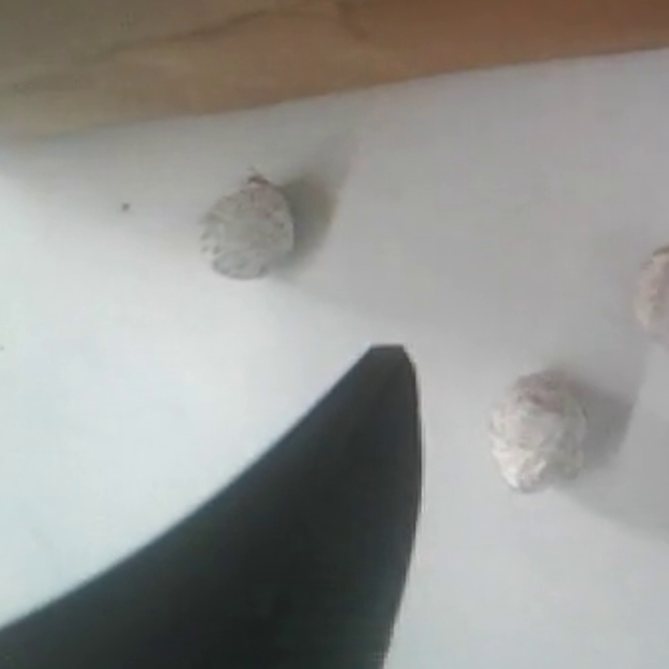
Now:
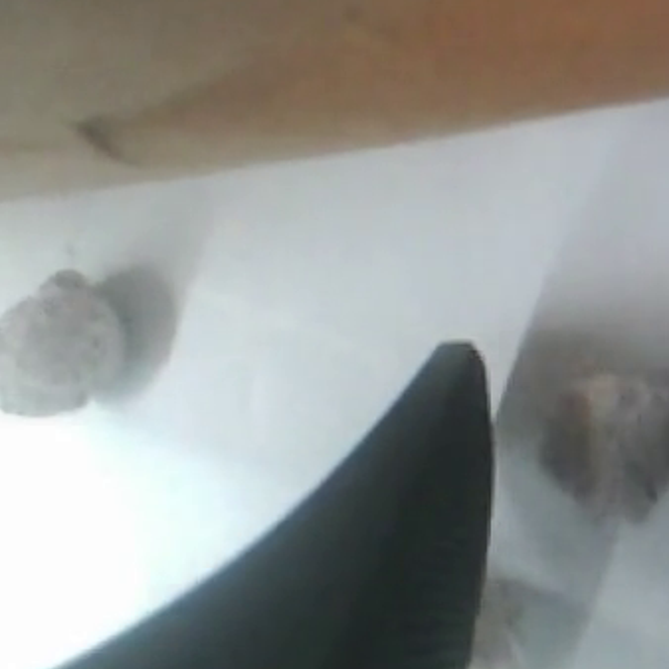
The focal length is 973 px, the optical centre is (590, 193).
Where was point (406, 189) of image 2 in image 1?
[500, 117]
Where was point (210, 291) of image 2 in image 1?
[358, 192]
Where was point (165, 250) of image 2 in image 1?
[325, 164]
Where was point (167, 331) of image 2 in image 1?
[326, 221]
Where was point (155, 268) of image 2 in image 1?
[318, 177]
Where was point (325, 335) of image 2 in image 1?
[441, 221]
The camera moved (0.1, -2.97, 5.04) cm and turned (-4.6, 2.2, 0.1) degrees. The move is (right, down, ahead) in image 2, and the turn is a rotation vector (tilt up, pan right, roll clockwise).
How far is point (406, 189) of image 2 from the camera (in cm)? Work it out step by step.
In image 1: (500, 117)
Lens distortion: small
Corrected for the turn = (500, 117) rotated by (4.6, -2.2, -0.1) degrees = (461, 37)
Disparity in y = 37 − 189 = -152 px
Pixels from centre = 37 − 193 = -156 px
Depth = (focal length × move down − pixels from centre × move ahead) / disparity = (973 × (-2.97) − (-156) × 5.04) / (-152) = (-2889.81 − (-786.24)) / (-152) = -2103.57 / (-152) = 13.8 cm
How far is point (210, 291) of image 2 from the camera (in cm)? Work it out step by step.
In image 1: (358, 192)
Lens distortion: small
Corrected for the turn = (358, 192) rotated by (4.6, -2.2, -0.1) degrees = (317, 114)
Disparity in y = 114 − 291 = -177 px
Pixels from centre = 114 − 193 = -79 px
Depth = (focal length × move down − pixels from centre × move ahead) / disparity = (973 × (-2.97) − (-79) × 5.04) / (-177) = (-2889.81 − (-398.16)) / (-177) = -2491.65 / (-177) = 14.1 cm
